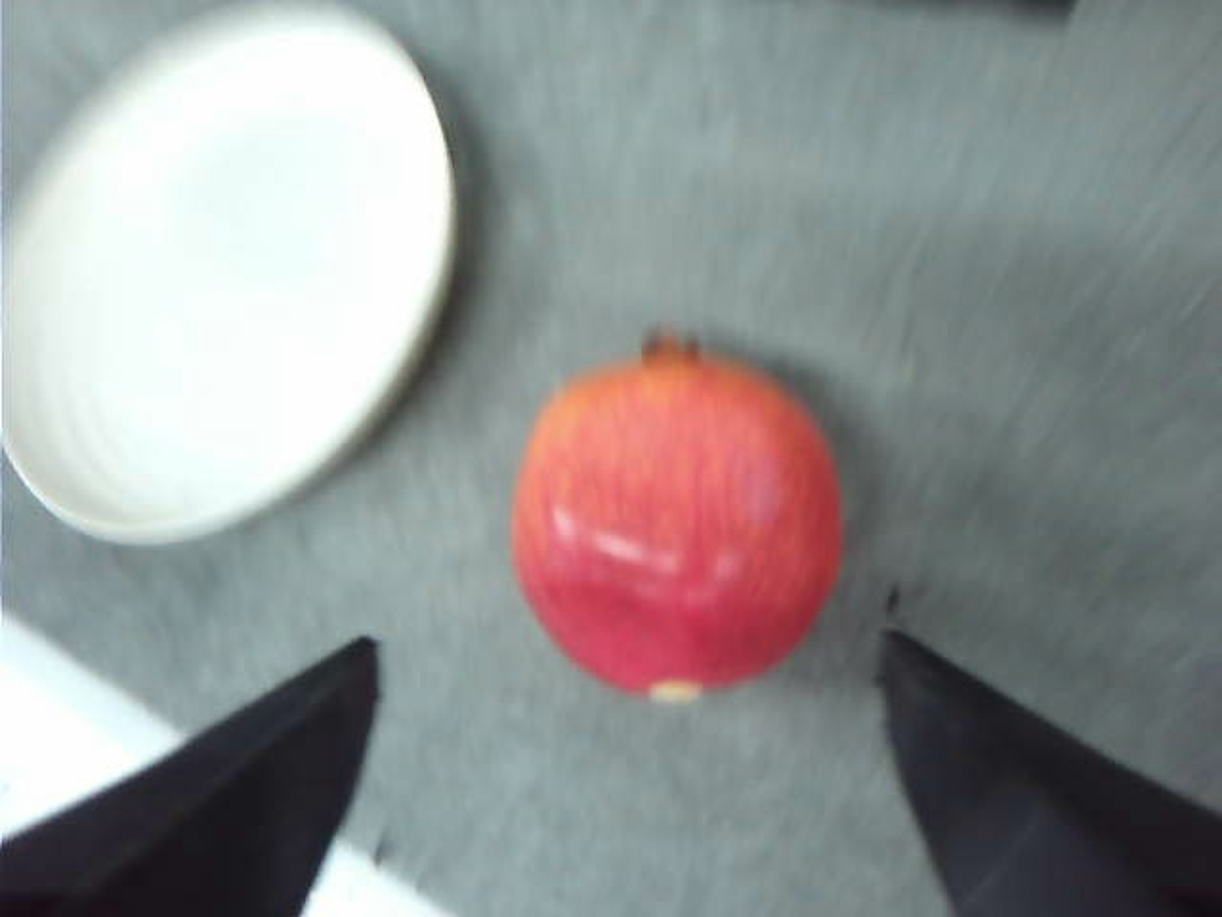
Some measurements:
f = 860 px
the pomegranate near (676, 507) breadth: 7.0 centimeters
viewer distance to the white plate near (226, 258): 32.8 centimeters
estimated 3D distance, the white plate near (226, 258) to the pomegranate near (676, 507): 24.2 centimeters
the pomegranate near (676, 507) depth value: 16.8 centimeters
